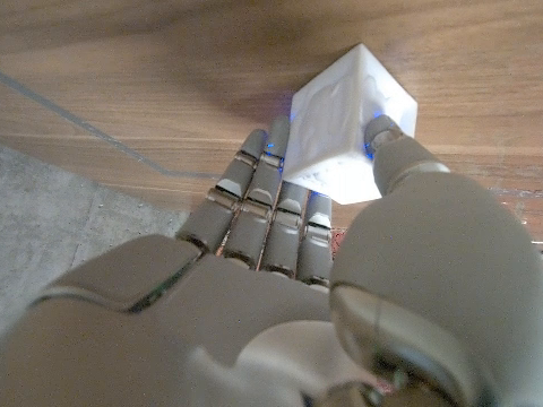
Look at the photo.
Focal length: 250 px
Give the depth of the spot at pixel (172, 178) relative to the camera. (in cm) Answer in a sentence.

The spot at pixel (172, 178) appears at a camera distance of 37.6 cm.

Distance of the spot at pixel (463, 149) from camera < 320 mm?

Yes.

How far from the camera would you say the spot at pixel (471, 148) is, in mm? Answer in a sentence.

The camera is separated from the spot at pixel (471, 148) by 164 mm.

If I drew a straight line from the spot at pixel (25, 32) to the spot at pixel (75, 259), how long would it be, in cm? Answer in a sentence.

The vector from the spot at pixel (25, 32) to the spot at pixel (75, 259) has a length of 43.8 cm.

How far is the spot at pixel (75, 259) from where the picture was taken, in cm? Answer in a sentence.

The camera sees the spot at pixel (75, 259) at a depth of 49.2 cm.

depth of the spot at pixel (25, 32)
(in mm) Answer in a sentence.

In camera coordinates, the spot at pixel (25, 32) has a depth of 156 mm.

